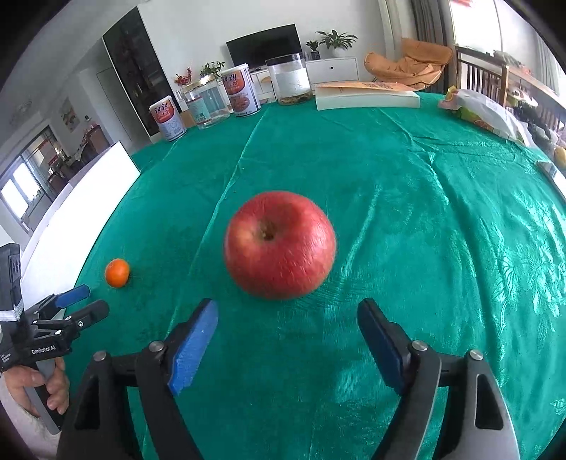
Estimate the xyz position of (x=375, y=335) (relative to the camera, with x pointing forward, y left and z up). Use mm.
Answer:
(84, -39, -40)

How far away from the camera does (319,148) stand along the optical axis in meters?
0.256

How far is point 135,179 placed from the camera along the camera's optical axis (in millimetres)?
380

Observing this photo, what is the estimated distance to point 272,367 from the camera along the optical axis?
11.9cm

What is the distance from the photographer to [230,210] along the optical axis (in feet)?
0.718

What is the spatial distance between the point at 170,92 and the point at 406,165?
3387 millimetres

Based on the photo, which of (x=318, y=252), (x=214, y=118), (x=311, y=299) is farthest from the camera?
(x=214, y=118)

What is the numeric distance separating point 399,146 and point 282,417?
0.968 ft

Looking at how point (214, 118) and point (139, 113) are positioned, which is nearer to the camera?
point (214, 118)

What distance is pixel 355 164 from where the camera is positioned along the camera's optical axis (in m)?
0.219

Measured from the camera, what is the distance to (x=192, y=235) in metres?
0.211

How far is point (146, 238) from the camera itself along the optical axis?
0.234m

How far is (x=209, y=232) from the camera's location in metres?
0.207

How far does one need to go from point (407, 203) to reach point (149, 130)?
382.4 centimetres

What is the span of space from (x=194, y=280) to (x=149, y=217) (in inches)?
6.29

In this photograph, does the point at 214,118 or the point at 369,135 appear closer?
the point at 369,135

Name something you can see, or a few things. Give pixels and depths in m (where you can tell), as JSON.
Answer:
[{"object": "snack bag", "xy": [485, 113]}, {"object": "flat white box", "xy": [366, 97], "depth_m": 0.314}, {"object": "red apple", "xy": [279, 244], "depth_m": 0.113}]

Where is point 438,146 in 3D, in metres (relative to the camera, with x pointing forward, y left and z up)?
(0.213, -0.199, 0.128)
